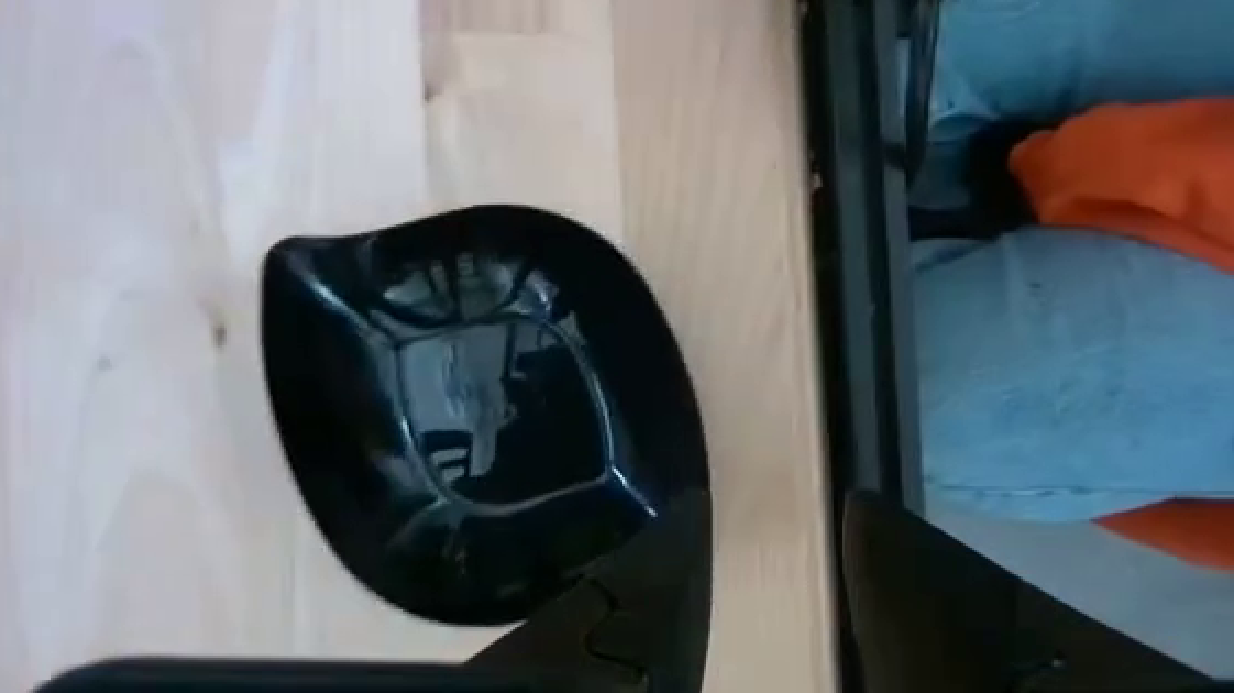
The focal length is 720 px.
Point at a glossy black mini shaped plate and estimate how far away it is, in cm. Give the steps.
Position in the image: (487, 410)
Edge pixels: (286, 449), (687, 381)
Size in pixels = sqrt((687 - 286)^2 + (449 - 381)^2) = 407 px
True size ≈ 8.6 cm
Depth = focal length * true size / size in pixels = 720 * 8.6 / 407 = 15.2 cm
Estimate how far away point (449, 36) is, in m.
0.174
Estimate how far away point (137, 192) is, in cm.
16.1
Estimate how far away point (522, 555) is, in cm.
16.3
